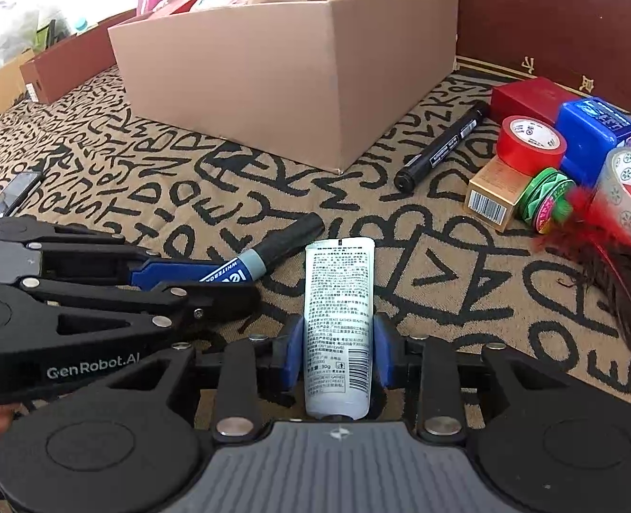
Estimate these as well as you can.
(1) Which has the larger distance to the camera, the point at (560, 181) or the point at (81, 209)?
Solution: The point at (81, 209)
(2) What's the z-distance of the point at (439, 235) from the camera (centimetres)?
Solution: 19.5 cm
(3) How far are the point at (81, 209) and the point at (274, 367) from each other (centimetres)?
Solution: 26.6 cm
(4) What is the depth value of the point at (274, 367) (centimetres)?
Solution: 9.2 cm
(5) How far into the scene is the point at (65, 89), counting from the camera (centimetres)?
Solution: 55.1 cm
(6) Distance of the point at (327, 205) from camera < 10 cm? Answer yes or no.
Solution: No
(7) Depth to the point at (65, 174), please. In centimetres, please.
Solution: 31.1 cm
